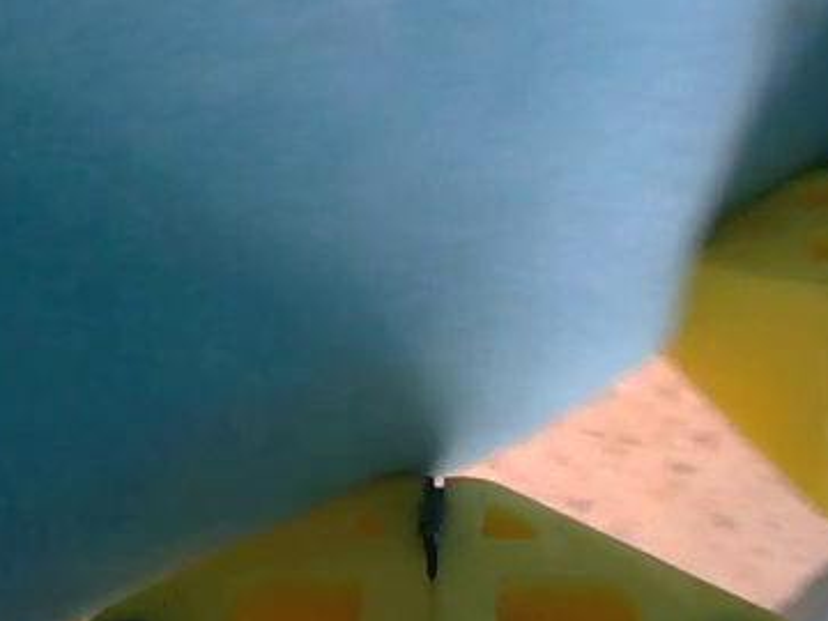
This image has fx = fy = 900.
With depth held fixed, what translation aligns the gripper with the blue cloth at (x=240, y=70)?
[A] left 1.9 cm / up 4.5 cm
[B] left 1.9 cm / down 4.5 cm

[A]

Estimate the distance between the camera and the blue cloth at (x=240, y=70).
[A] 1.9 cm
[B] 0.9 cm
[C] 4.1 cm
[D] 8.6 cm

[D]

